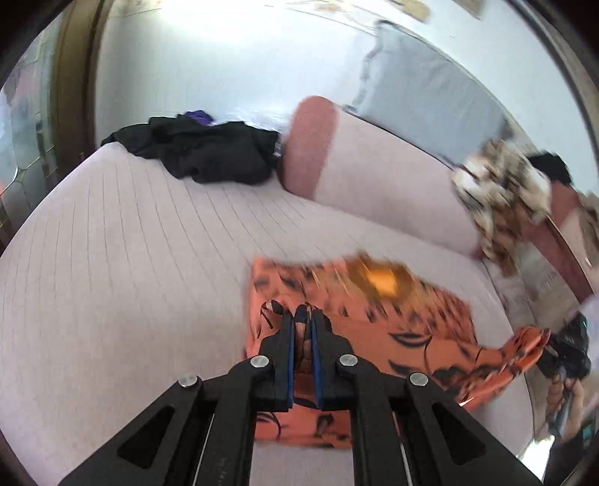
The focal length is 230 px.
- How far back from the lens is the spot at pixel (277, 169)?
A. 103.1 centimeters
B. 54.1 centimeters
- B
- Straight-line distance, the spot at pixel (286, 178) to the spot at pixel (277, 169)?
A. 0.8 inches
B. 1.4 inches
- B
